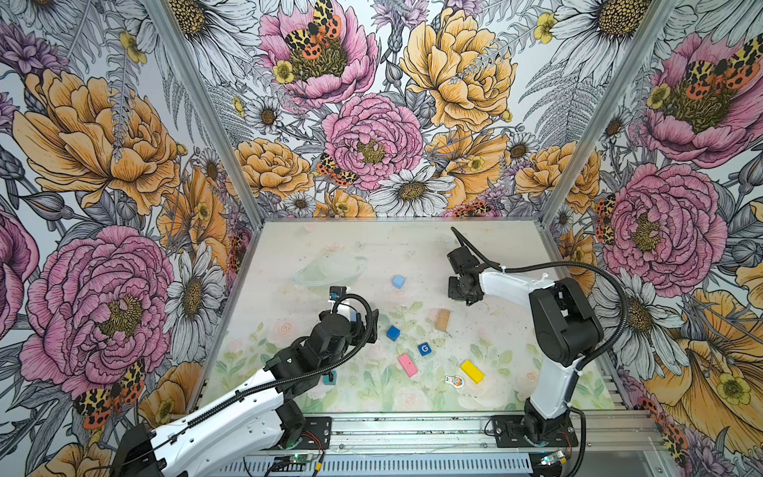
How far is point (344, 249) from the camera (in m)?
1.142
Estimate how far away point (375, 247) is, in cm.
114.4
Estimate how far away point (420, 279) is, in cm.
106.7
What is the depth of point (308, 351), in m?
0.584
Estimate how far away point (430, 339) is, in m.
0.913
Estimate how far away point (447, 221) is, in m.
1.266
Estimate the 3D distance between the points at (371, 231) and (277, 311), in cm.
46.8
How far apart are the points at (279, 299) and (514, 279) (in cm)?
73.9
